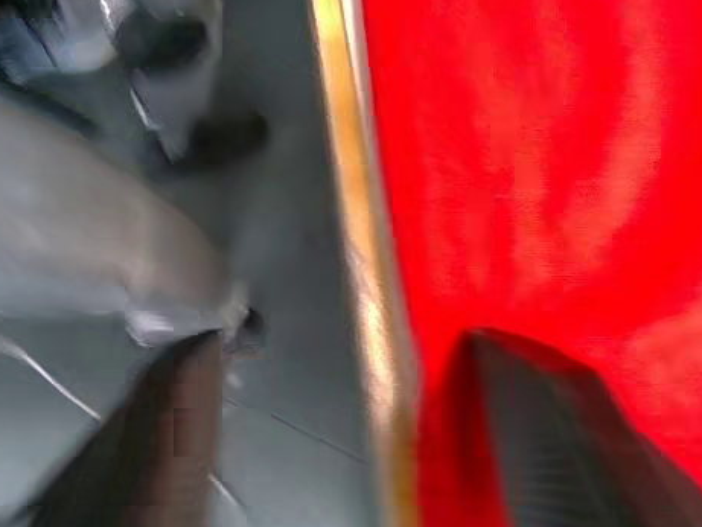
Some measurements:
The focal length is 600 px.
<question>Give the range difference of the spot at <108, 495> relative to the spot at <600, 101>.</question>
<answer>About -49 millimetres.</answer>
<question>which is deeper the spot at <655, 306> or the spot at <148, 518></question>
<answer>The spot at <655, 306>, I'd say.</answer>
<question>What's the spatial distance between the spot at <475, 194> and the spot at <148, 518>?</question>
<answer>About 74 millimetres, straight-line.</answer>
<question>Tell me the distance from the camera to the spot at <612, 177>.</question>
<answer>Its depth is about 110 millimetres.</answer>
